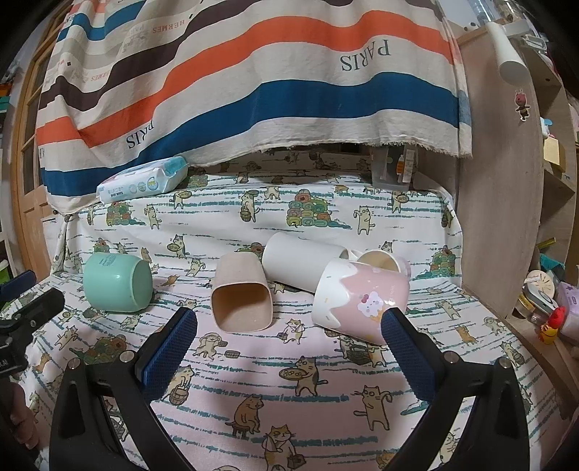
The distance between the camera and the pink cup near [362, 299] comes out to 7.9 inches.
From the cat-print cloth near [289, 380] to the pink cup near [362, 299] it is 4.1 inches.
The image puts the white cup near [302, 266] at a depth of 12.1 inches.
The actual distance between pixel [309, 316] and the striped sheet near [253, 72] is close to 15.3 inches.
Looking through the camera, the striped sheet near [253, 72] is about 11.2 inches away.
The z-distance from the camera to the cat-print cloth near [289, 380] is 7.2 inches.
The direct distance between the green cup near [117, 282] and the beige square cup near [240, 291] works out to 6.9 inches.
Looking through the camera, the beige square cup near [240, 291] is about 12.0 inches away.
